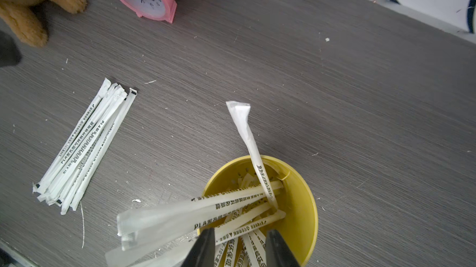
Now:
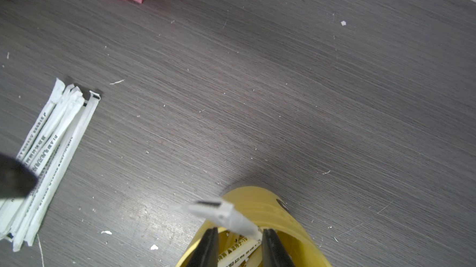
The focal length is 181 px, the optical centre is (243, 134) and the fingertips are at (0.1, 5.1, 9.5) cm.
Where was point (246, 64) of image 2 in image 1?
[251, 69]
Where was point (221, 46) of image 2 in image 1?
[232, 55]
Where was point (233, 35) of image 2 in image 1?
[241, 47]
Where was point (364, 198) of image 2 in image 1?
[345, 175]
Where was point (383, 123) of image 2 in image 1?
[360, 116]
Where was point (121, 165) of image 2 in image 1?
[151, 146]
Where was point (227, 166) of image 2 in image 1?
[235, 148]
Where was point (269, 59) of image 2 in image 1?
[269, 66]
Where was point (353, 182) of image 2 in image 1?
[337, 162]
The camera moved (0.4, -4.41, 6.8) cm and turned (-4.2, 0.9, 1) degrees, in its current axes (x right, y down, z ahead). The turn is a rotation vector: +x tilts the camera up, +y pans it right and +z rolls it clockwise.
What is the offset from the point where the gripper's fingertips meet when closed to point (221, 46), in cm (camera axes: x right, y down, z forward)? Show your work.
Same point in image 1: (232, 55)
Lens distortion: small
Corrected for the turn = (232, 55) rotated by (4.2, -0.9, -1) degrees = (227, 39)
Shift in y = 39 - 46 = -7 px, too small to triangulate
Estimated depth ≈ 27.5 cm
Right of the camera ≈ -3.3 cm
Down from the camera ≈ -12.5 cm
From the fingertips = (right, down, depth) - fingertips = (-3.3, -12.5, 27.5) - (0.1, 5.1, 9.5) = (-3.4, -17.6, 18.0) cm
Is that point where the fingertips would close? no
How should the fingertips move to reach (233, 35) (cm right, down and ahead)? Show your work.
Same point in image 1: (241, 47)
Lens distortion: small
Corrected for the turn = (241, 47) rotated by (4.2, -0.9, -1) degrees = (236, 30)
Shift in y = 30 - 35 = -5 px, too small to triangulate
Estimated depth ≈ 27.5 cm
Right of the camera ≈ -1.5 cm
Down from the camera ≈ -14.0 cm
From the fingertips = (right, down, depth) - fingertips = (-1.5, -14.0, 27.5) - (0.1, 5.1, 9.5) = (-1.6, -19.1, 18.0) cm
Is that point where the fingertips would close? no
